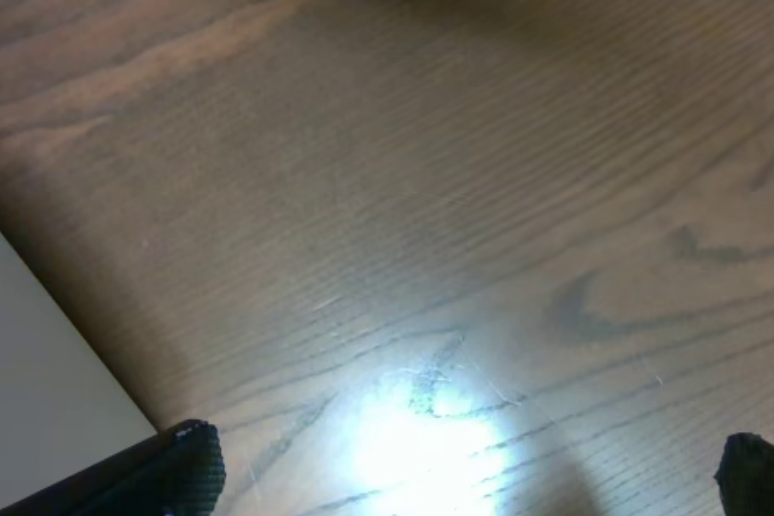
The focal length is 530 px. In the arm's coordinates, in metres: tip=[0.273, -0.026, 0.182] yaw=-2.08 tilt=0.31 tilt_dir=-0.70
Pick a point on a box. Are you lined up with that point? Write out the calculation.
Box: at (13, 343)
Going straight down, the gripper lands at: (446, 293)
Gap right in the image ≈ -0.204 m
Gap up in the image ≈ -0.018 m
Image right, in the arm's axes = (cos(yaw), sin(yaw)) = (cos(-2.08), sin(-2.08)) = (-0.487, -0.873)
Image up, in the arm's axes = (-sin(yaw), cos(yaw)) = (0.873, -0.487)
Move = gap right * image right + gap up * image up = -0.204 * (-0.487, -0.873) + (-0.018) * (0.873, -0.487) = (0.084, 0.187) m
New position = tip + move = (0.273, -0.026) + (0.084, 0.187) = (0.357, 0.161) m
Distance to move = sqrt(0.084^2 + 0.187^2) = 0.205 m
Lined up (within 0.02 m)? 0.205 >= 0.02, so no
